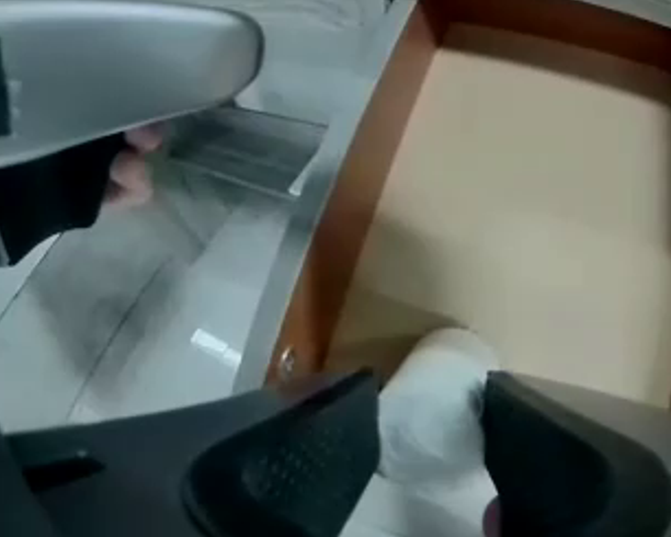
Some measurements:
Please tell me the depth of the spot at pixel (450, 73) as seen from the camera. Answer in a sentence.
The camera is separated from the spot at pixel (450, 73) by 17.2 cm.
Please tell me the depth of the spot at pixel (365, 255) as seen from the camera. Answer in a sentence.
The camera is separated from the spot at pixel (365, 255) by 17.5 cm.
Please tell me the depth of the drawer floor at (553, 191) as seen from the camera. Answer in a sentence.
The camera is separated from the drawer floor at (553, 191) by 14.1 cm.
